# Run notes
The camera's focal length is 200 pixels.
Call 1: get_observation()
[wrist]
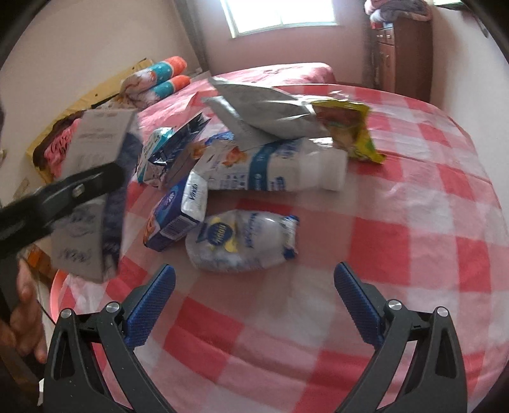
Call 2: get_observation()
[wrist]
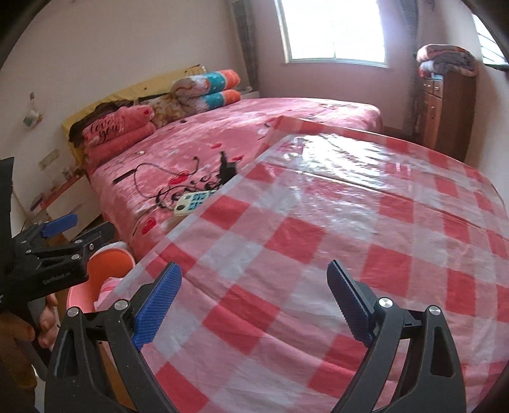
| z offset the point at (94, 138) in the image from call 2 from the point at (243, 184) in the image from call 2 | 0.678m |
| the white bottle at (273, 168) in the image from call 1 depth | 0.164m |
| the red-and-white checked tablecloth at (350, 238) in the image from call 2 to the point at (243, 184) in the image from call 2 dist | 0.192m |
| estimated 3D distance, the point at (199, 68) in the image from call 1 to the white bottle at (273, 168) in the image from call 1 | 2.919m |
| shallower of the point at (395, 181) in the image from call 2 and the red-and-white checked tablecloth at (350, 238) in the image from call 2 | the red-and-white checked tablecloth at (350, 238) in the image from call 2 |
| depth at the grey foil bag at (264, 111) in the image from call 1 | 0.180m |
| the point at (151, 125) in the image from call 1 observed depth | 0.920m |
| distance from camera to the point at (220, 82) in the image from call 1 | 0.183m |
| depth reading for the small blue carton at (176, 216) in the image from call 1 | 0.148m |
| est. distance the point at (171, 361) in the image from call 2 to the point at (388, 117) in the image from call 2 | 2.758m |
